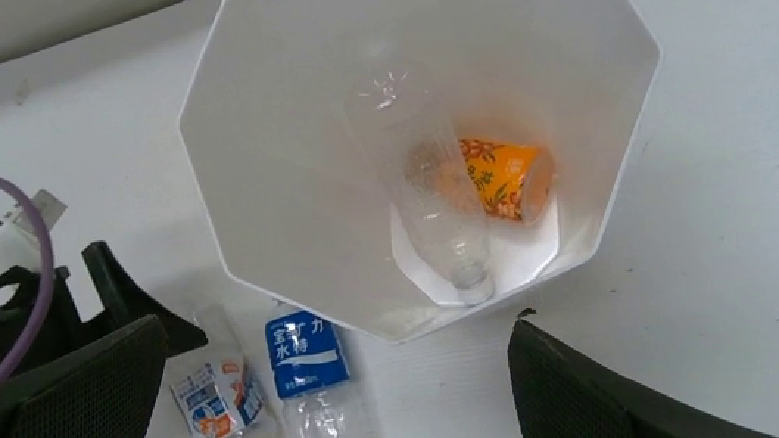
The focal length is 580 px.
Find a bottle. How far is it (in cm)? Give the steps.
Position in the image: (332, 435)
Endpoints: (283, 417), (361, 395)
Size in pixels = √((361 − 283)² + (417 − 395)²) = 81 px
Actual size ≈ 8.1 cm
Depth = focal length × actual size ÷ size in pixels = 580 × 8.1 ÷ 81 = 58.0 cm
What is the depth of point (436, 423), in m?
0.512
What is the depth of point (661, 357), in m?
0.464
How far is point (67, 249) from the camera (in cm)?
66.9
